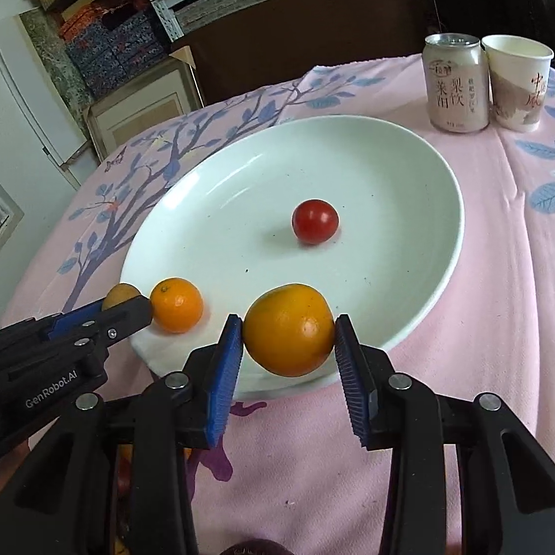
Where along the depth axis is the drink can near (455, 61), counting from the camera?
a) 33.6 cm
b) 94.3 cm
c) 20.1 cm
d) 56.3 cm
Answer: c
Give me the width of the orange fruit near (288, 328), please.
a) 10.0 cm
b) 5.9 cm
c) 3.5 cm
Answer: c
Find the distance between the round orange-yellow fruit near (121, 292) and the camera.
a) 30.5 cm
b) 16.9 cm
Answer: b
